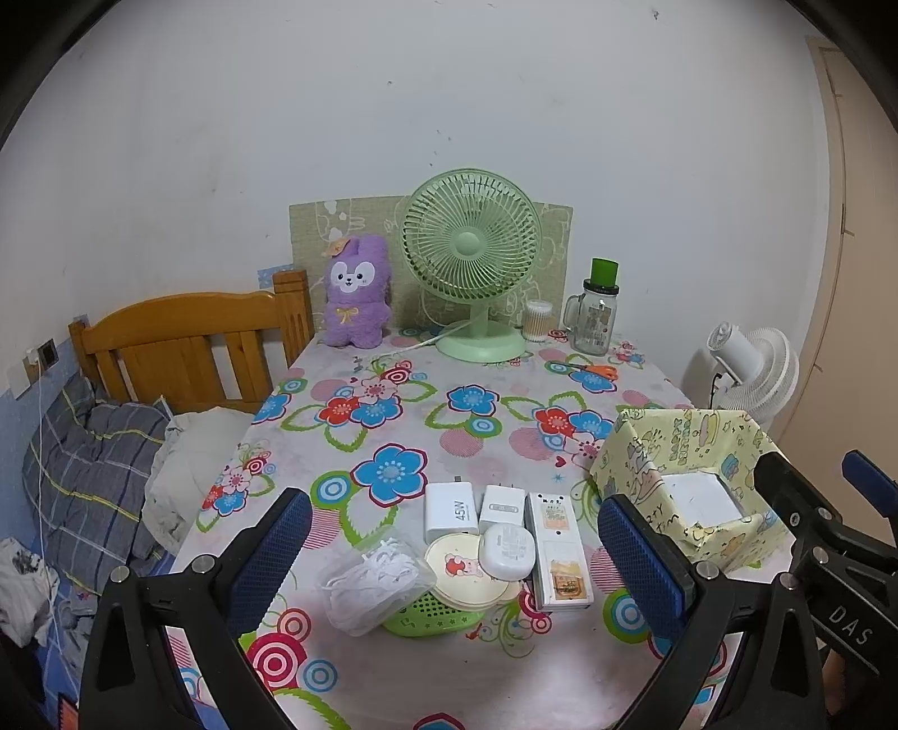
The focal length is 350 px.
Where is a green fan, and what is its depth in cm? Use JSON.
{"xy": [472, 234], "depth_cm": 45.6}
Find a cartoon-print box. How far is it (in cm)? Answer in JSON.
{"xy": [678, 434], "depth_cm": 31.6}
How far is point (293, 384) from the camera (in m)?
0.527
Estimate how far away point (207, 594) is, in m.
0.052
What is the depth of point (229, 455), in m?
0.468
